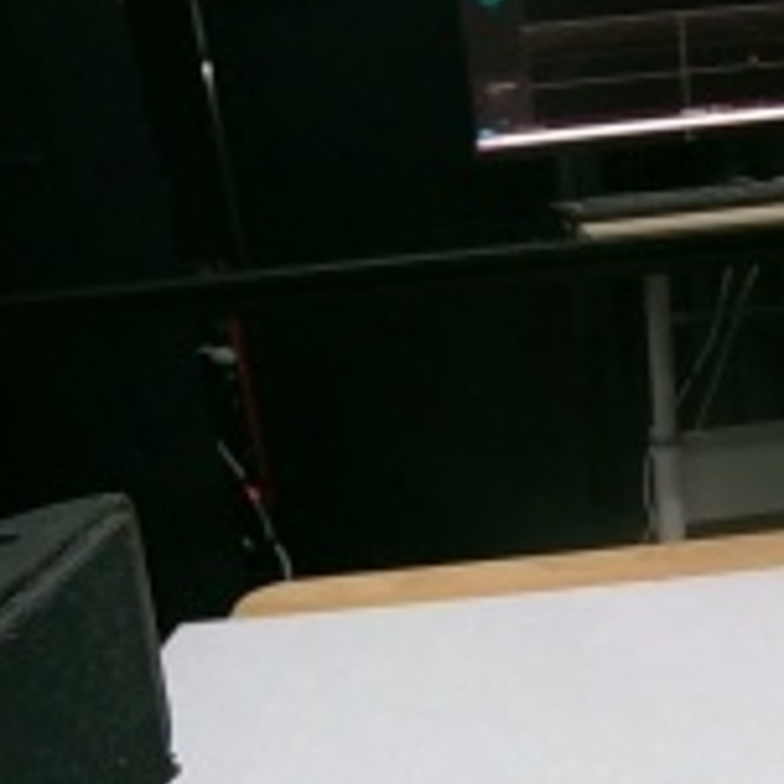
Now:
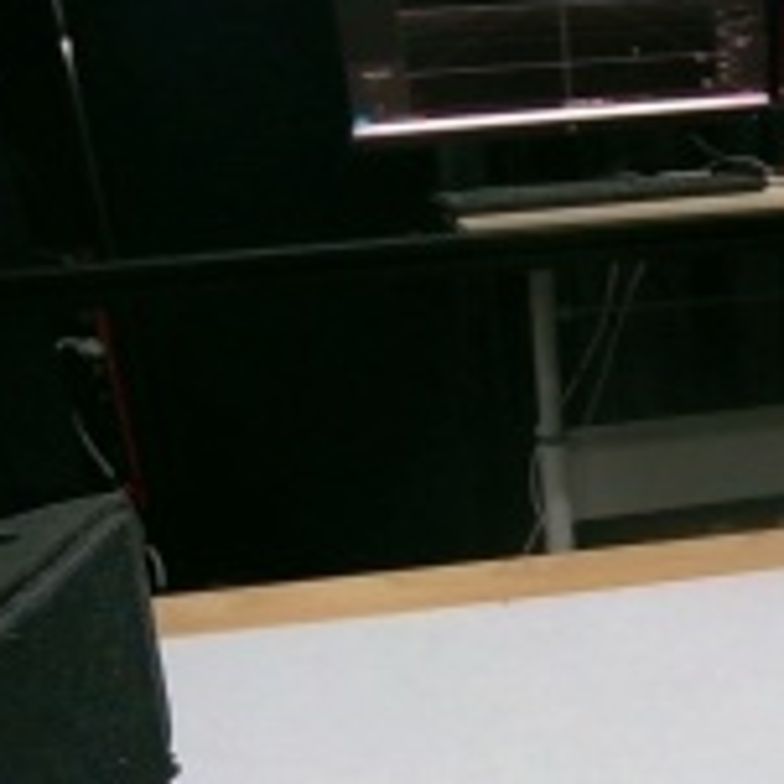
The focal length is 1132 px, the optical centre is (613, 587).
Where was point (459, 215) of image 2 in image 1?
[580, 221]
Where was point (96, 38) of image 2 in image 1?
[235, 62]
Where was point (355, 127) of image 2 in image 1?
[480, 139]
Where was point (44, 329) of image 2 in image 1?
[183, 338]
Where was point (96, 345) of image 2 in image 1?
[229, 352]
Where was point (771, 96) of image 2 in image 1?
out of view
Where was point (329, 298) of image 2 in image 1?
[450, 305]
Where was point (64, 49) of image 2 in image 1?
[206, 73]
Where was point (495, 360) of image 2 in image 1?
[610, 365]
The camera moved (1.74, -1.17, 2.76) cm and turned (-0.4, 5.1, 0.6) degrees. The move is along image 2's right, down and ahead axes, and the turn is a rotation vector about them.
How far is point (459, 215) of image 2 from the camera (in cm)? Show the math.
In image 1: (580, 221)
Lens distortion: small
Corrected for the turn = (580, 221) rotated by (0.4, -5.1, -0.6) degrees = (475, 211)
Parallax in x = 475 - 459 = 16 px
Pixels from centre = 475 - 613 = -138 px
Depth = (focal length * move right - pixels from centre * move ahead) / parallax = (1132 * 1.74 - (-138) * 2.76) / 16 = (1969.68 - (-380.88)) / 16 = 2350.56 / 16 = 146.9 cm
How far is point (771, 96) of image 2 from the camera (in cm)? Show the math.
In image 1: out of view, so can't triangulate
Estimated depth: about 170.3 cm
